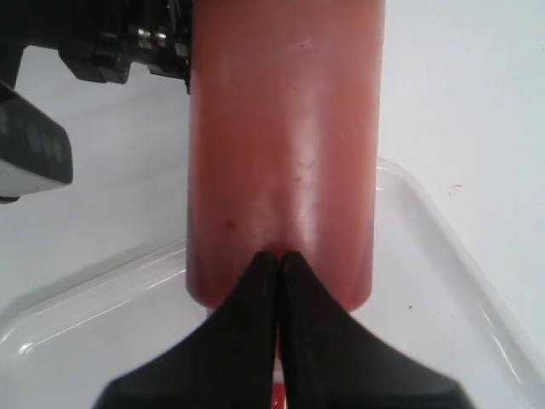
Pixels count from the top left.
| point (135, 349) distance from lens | 220 millimetres |
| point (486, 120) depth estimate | 280 millimetres |
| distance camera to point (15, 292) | 231 millimetres |
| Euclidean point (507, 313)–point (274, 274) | 184 millimetres |
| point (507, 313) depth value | 227 millimetres |
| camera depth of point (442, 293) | 233 millimetres |
